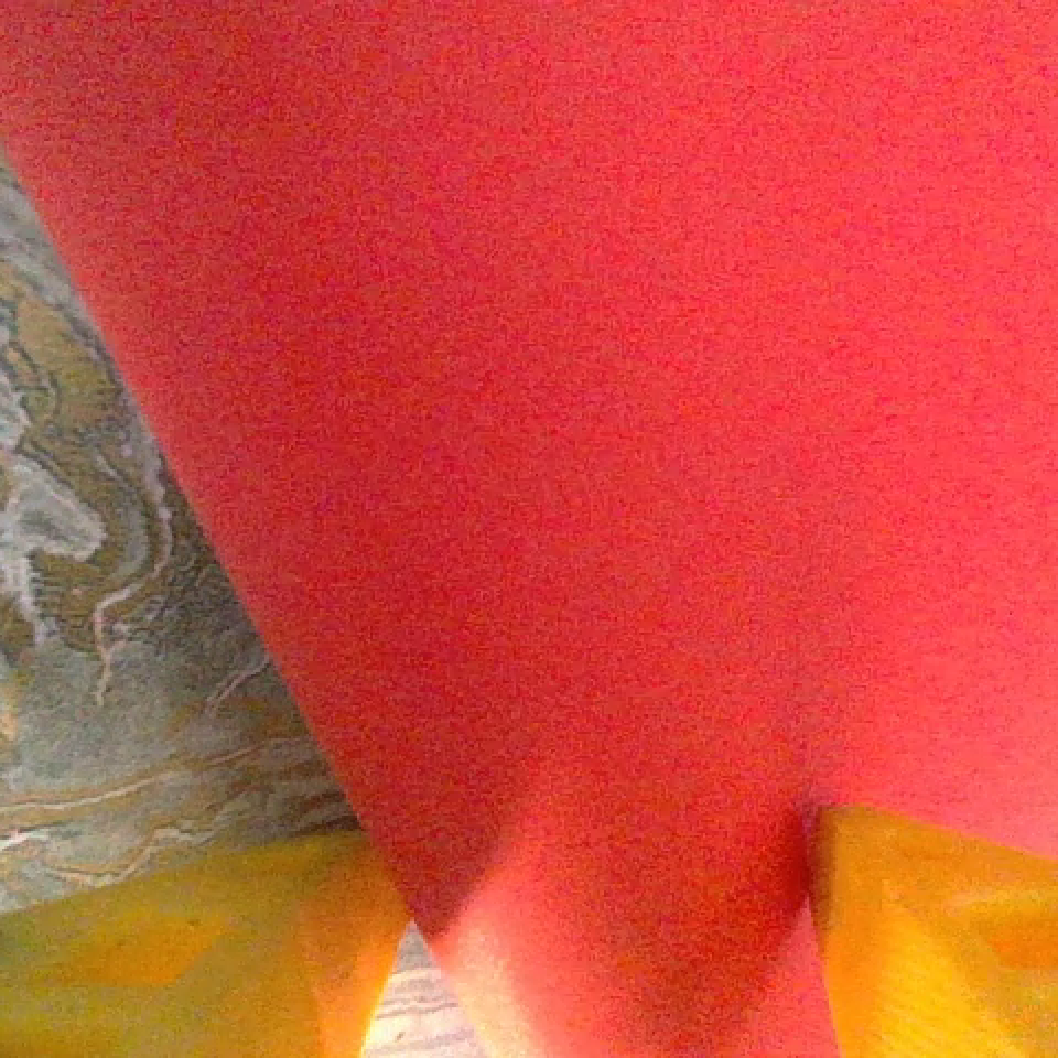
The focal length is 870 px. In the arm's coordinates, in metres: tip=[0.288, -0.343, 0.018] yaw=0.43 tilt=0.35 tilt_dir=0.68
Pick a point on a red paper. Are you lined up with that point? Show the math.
Red paper: pixel (611, 369)
Spot straight below the gripper: (587, 855)
Offset right in the image ≈ 0.002 m
Offset up in the image ≈ 0.053 m
Image right, in the arm's axes = (cos(yaw), sin(yaw)) = (cos(0.43), sin(0.43)) = (0.909, 0.417)
Image up, in the arm's axes = (-sin(yaw), cos(yaw)) = (-0.417, 0.909)
Move = offset right × image right + offset up × image up = 0.002 × (0.909, 0.417) + 0.053 × (-0.417, 0.909) = (-0.020, 0.049) m
New position = tip + move = (0.288, -0.343) + (-0.020, 0.049) = (0.268, -0.294) m
Length of the move = √((-0.020)² + 0.049²) = 0.053 m
Lined up (within 0.02 m)? 0.053 ≥ 0.02, so no
